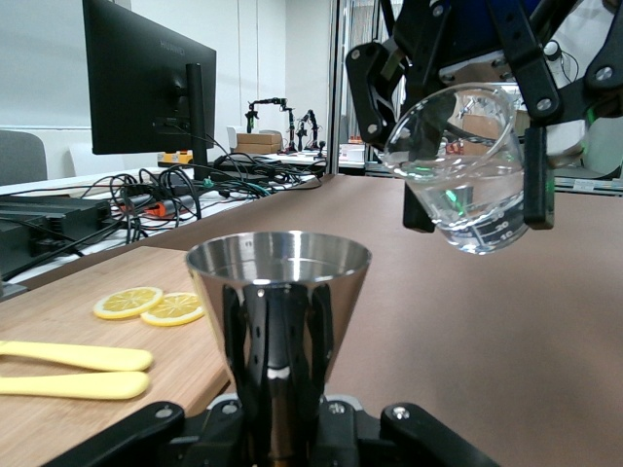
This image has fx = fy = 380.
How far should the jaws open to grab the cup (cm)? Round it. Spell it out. six centimetres
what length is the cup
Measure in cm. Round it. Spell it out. nine centimetres
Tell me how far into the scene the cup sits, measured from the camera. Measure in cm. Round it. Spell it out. nineteen centimetres
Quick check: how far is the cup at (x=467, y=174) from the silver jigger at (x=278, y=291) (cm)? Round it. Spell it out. fifteen centimetres
